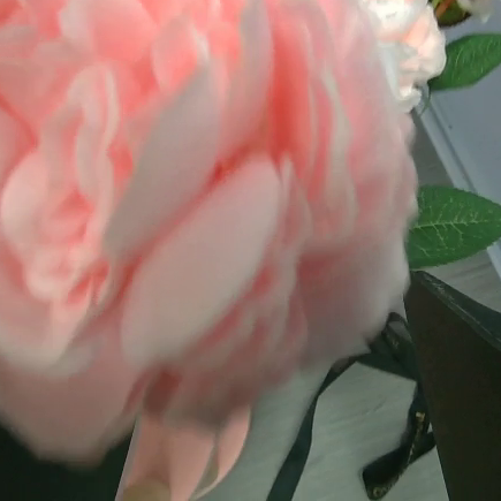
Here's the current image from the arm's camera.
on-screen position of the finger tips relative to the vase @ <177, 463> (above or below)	above
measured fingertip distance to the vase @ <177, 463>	24 centimetres
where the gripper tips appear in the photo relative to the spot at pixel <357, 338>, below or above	above
